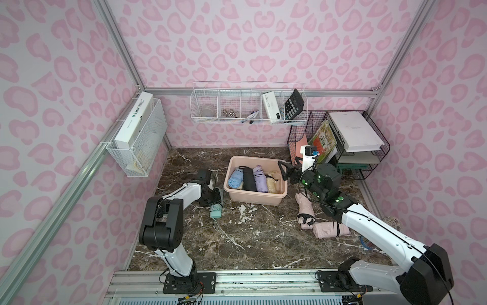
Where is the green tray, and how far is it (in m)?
(340, 166), 0.993 m
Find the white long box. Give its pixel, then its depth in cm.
(130, 130), 68.7 cm
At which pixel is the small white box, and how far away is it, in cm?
(271, 105), 93.1 cm
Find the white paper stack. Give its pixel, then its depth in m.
(355, 133), 0.953 m
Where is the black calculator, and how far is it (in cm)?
(292, 107), 93.9 cm
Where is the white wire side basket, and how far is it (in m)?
(135, 151), 0.709 m
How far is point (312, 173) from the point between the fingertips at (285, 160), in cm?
12.9
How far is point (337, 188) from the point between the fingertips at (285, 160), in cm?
22.7
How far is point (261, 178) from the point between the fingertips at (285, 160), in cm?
23.7
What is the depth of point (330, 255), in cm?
81.6
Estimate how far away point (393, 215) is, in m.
0.92
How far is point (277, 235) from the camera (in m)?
0.87
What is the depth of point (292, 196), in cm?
100.1
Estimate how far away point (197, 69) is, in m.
0.91
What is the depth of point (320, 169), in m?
0.57
